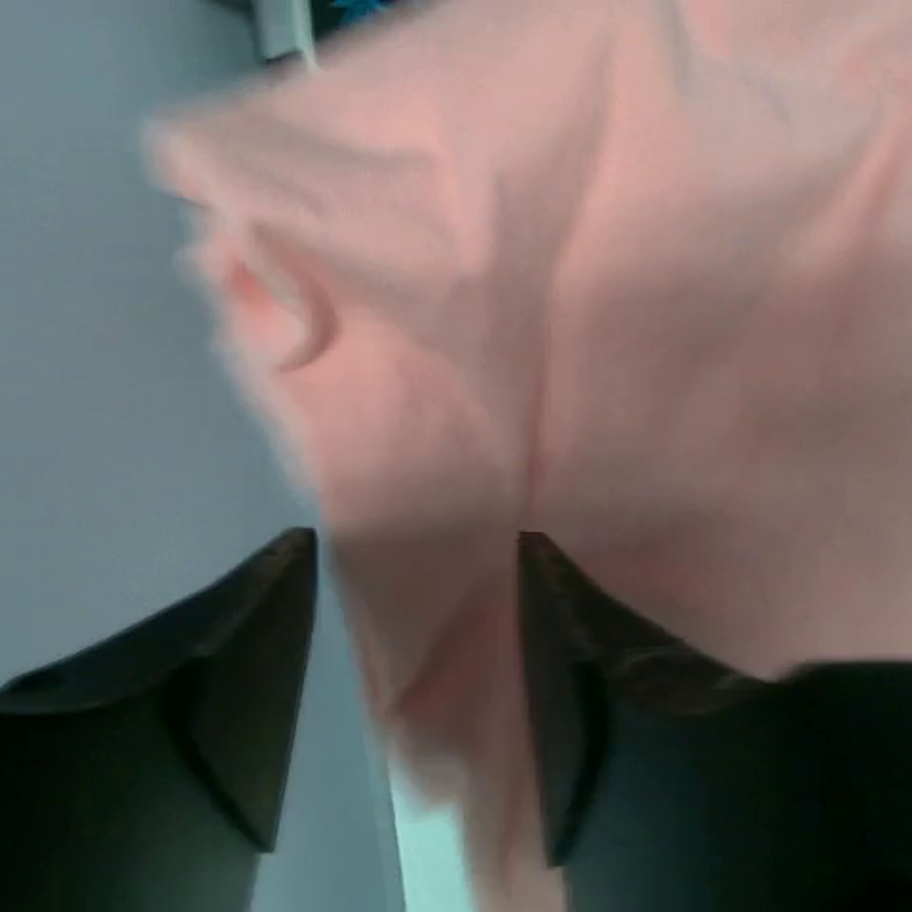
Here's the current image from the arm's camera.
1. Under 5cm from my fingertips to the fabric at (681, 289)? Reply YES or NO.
NO
